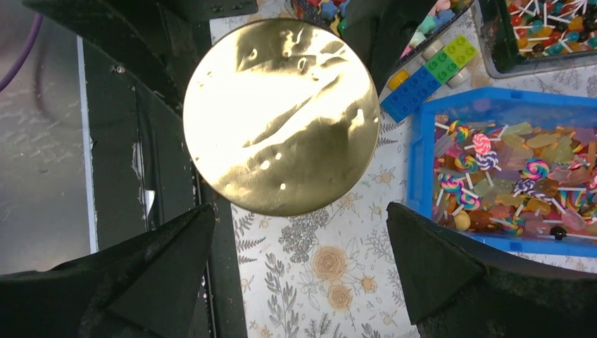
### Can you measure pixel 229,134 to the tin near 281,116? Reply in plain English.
The tin near 281,116 lies at a distance from pixel 229,134 of about 2.3 cm.

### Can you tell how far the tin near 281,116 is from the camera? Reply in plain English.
The range from the camera to the tin near 281,116 is 12.6 cm.

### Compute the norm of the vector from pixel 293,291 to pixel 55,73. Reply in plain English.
The distance separating pixel 293,291 and pixel 55,73 is roughly 40.2 cm.

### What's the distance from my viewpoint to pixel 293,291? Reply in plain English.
The distance from the camera to pixel 293,291 is 36.5 cm.

